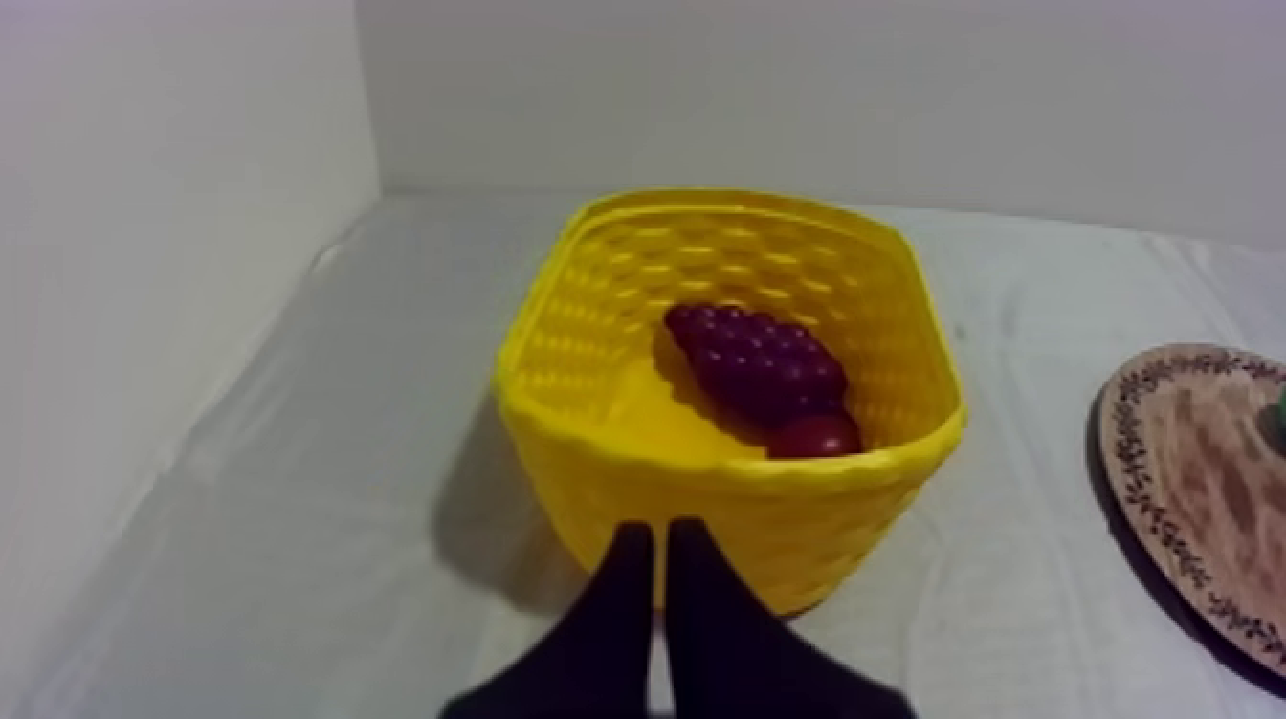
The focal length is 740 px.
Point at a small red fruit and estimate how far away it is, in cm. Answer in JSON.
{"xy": [812, 436], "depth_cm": 34.4}
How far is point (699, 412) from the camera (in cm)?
42.2
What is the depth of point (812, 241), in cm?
41.7
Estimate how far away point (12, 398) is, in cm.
27.3
